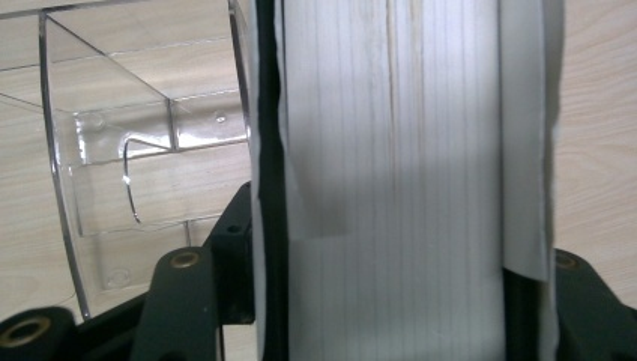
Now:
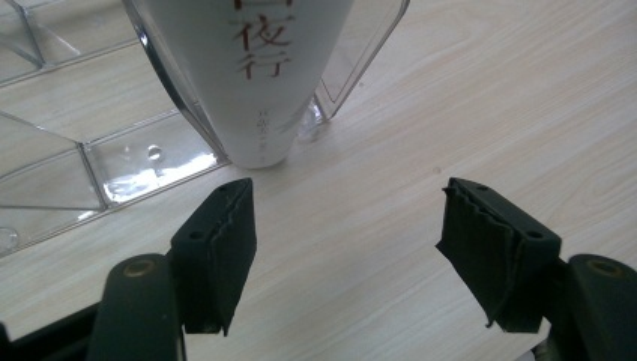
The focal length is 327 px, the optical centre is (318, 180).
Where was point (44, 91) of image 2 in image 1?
[169, 167]
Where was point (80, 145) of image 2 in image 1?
[186, 221]
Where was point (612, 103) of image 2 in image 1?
out of view
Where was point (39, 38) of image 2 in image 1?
[175, 123]
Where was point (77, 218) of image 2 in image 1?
hidden
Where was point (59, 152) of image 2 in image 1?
[169, 219]
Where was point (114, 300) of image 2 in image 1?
on the gripper
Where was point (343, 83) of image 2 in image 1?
hidden
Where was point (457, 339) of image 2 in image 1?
out of view
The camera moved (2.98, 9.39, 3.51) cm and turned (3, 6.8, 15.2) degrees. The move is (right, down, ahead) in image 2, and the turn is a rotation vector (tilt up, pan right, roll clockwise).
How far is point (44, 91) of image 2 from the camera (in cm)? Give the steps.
In image 1: (169, 167)
Lens distortion: small
Corrected for the turn = (169, 167) rotated by (-3, -6.8, -15.2) degrees = (123, 231)
Parallax in y = 231 - 91 = 140 px
Pixels from centre = 231 - 180 = 51 px
Depth = (focal length × move down - pixels from centre × move ahead) / parallax = (327 × 9.39 - 51 × 3.51) / 140 = (3070.53 - 179.01) / 140 = 2891.52 / 140 = 20.7 cm
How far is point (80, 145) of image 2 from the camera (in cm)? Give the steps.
In image 1: (186, 221)
Lens distortion: small
Corrected for the turn = (186, 221) rotated by (-3, -6.8, -15.2) degrees = (156, 282)
Parallax in y = 282 - 145 = 137 px
Pixels from centre = 282 - 180 = 102 px
Depth = (focal length × move down - pixels from centre × move ahead) / parallax = (327 × 9.39 - 102 × 3.51) / 137 = (3070.53 - 358.02) / 137 = 2712.51 / 137 = 19.8 cm
